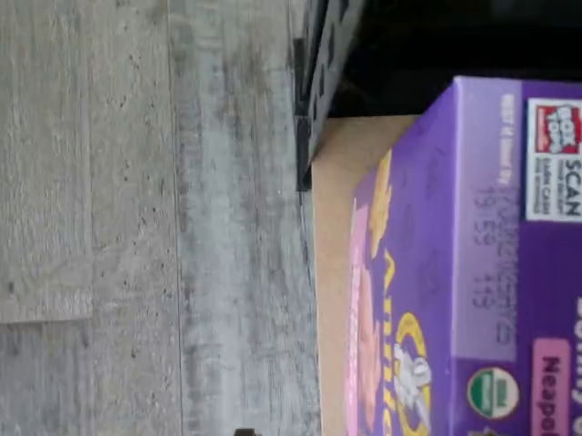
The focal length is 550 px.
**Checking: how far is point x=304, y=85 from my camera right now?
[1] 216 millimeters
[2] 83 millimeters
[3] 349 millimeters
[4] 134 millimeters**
[3]

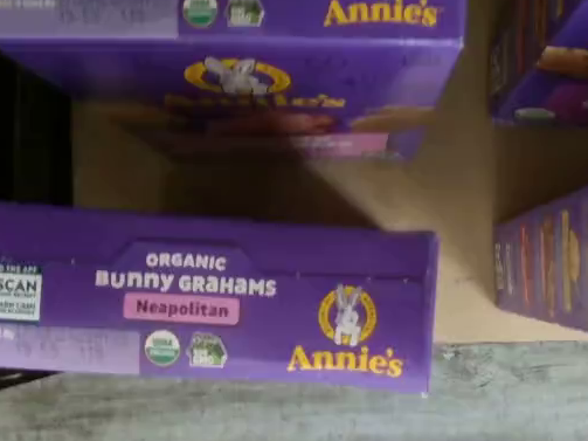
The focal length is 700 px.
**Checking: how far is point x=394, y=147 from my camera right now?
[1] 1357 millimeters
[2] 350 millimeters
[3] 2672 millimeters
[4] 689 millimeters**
[2]

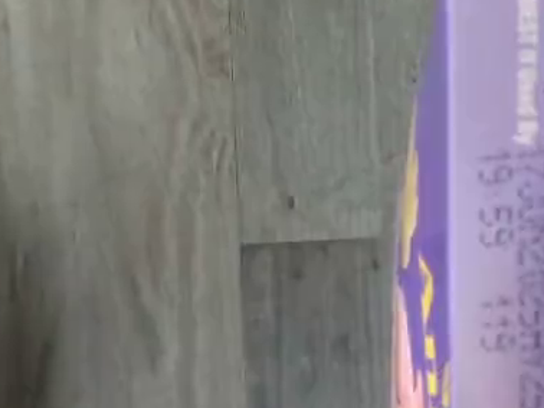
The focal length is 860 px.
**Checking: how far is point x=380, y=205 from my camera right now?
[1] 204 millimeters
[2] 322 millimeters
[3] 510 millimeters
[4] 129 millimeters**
[3]

